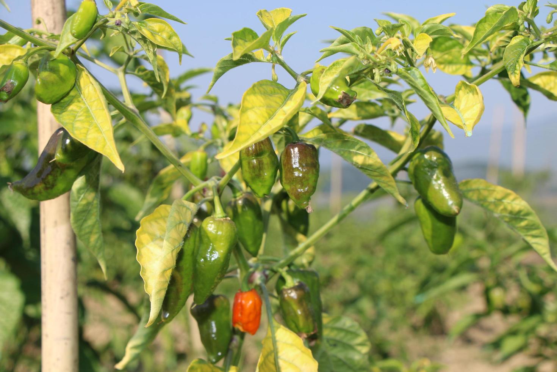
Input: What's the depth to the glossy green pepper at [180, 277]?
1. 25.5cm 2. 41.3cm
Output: 2
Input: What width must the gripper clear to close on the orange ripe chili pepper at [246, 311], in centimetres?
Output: 1.7cm.
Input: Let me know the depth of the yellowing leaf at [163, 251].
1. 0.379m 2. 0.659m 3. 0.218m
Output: 1
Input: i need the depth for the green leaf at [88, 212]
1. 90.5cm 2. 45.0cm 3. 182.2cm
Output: 2
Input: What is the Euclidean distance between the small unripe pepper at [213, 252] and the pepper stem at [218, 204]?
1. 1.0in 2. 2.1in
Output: 1
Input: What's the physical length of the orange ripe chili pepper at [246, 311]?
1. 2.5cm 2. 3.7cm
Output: 1
